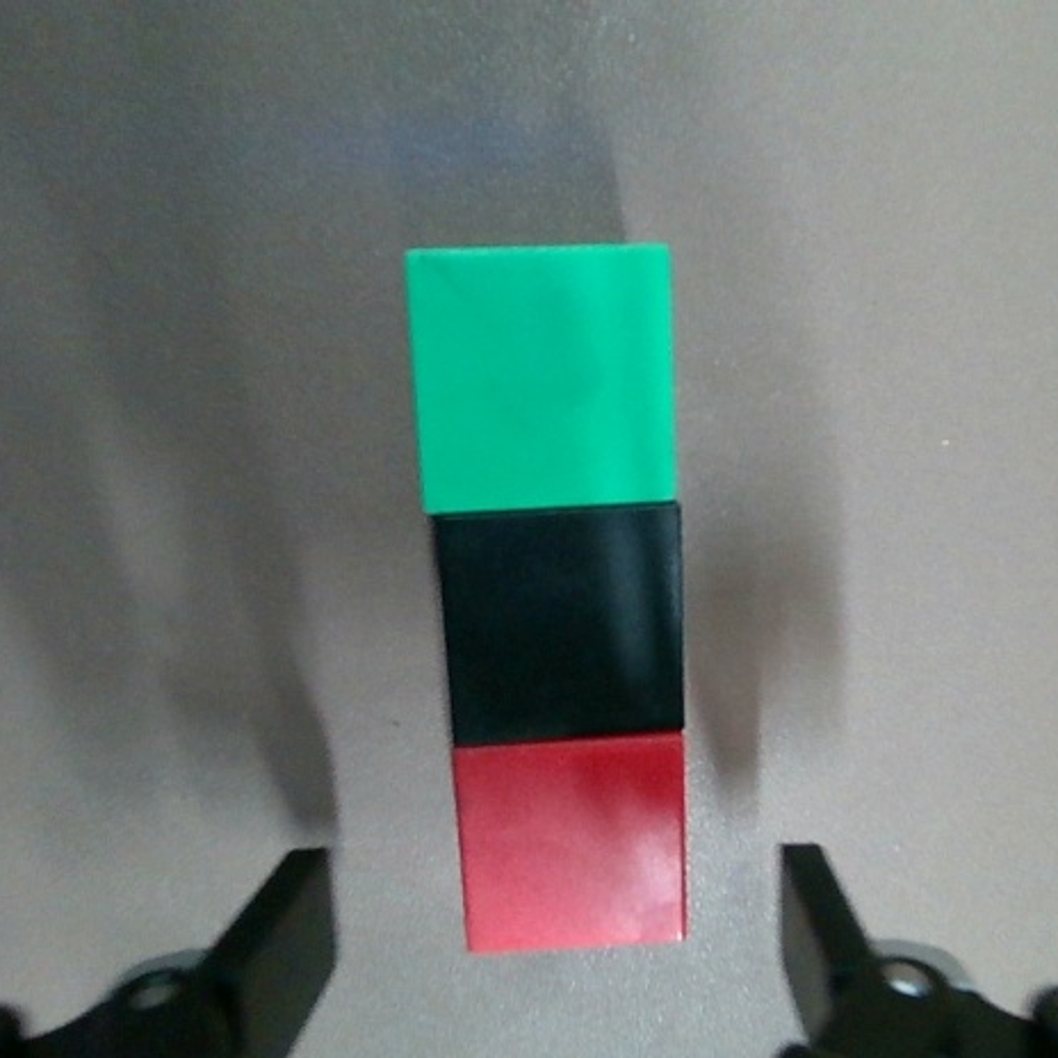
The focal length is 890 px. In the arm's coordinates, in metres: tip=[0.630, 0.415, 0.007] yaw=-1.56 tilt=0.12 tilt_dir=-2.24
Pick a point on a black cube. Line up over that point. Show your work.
Black cube: pixel (564, 623)
Going straight down, the gripper lands at: (554, 848)
Error right in the image ≈ 0.002 m
Error up in the image ≈ 0.057 m
Image right, in the arm's axes = (cos(yaw), sin(yaw)) = (cos(-1.56), sin(-1.56)) = (0.011, -1.000)
Image up, in the arm's axes = (-sin(yaw), cos(yaw)) = (1.000, 0.011)
Move = error right × image right + error up × image up = 0.002 × (0.011, -1.000) + 0.057 × (1.000, 0.011) = (0.057, -0.001) m
New position = tip + move = (0.630, 0.415) + (0.057, -0.001) = (0.687, 0.414) m
Length of the move = √(0.057² + (-0.001)²) = 0.057 m
Lined up to begin with (within 0.02 m)? 0.057 ≥ 0.02, so no
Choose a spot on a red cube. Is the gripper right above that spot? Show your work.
Red cube: pixel (571, 840)
Going straight down, the gripper lands at: (554, 848)
Error right in the image ≈ 0.001 m
Error up in the image ≈ 0.024 m
Image right, in the arm's axes = (cos(yaw), sin(yaw)) = (cos(-1.56), sin(-1.56)) = (0.011, -1.000)
Image up, in the arm's axes = (-sin(yaw), cos(yaw)) = (1.000, 0.011)
Move = error right × image right + error up × image up = 0.001 × (0.011, -1.000) + 0.024 × (1.000, 0.011) = (0.024, -0.001) m
New position = tip + move = (0.630, 0.415) + (0.024, -0.001) = (0.654, 0.414) m
Length of the move = √(0.024² + (-0.001)²) = 0.024 m
Lined up (within 0.02 m)? 0.024 ≥ 0.02, so no
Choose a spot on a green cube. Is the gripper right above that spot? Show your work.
Green cube: pixel (541, 379)
Going straight down, the gripper lands at: (554, 848)
Error right in the image ≈ -0.001 m
Error up in the image ≈ 0.090 m
Image right, in the arm's axes = (cos(yaw), sin(yaw)) = (cos(-1.56), sin(-1.56)) = (0.011, -1.000)
Image up, in the arm's axes = (-sin(yaw), cos(yaw)) = (1.000, 0.011)
Move = error right × image right + error up × image up = -0.001 × (0.011, -1.000) + 0.090 × (1.000, 0.011) = (0.090, 0.002) m
New position = tip + move = (0.630, 0.415) + (0.090, 0.002) = (0.720, 0.417) m
Length of the move = √(0.090² + 0.002²) = 0.090 m
Lined up (within 0.02 m)? 0.090 ≥ 0.02, so no
